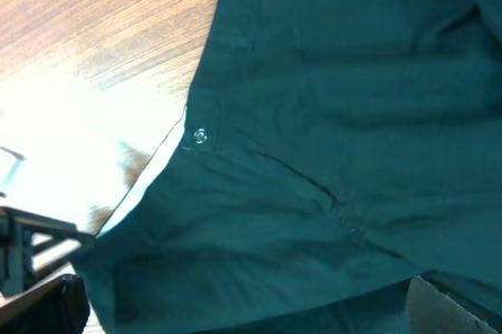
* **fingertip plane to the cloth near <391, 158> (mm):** 216
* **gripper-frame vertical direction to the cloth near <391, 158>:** down
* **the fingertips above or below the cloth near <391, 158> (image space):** below
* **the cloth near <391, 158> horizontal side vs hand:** right
